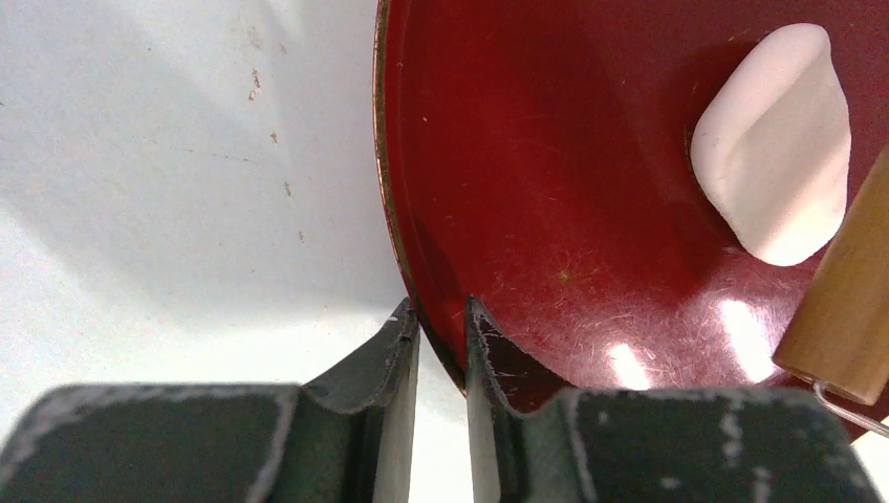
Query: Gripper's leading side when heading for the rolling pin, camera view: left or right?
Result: Right.
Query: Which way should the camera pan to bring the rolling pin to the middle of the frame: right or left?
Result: Right.
